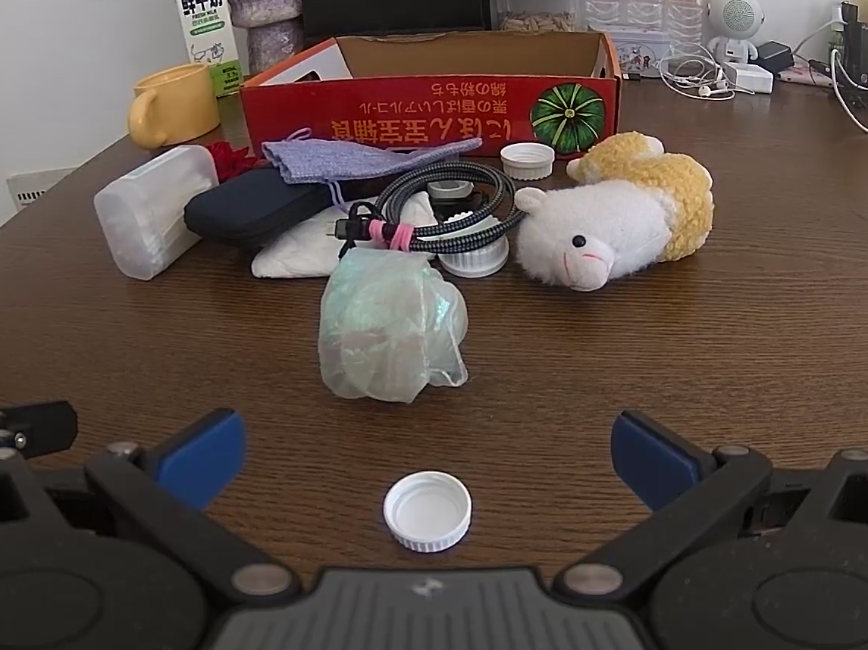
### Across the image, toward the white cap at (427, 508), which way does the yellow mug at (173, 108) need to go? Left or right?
right

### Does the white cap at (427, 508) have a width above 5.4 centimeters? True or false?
false

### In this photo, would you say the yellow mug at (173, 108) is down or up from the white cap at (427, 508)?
up

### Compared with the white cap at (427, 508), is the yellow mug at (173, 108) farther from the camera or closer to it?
farther

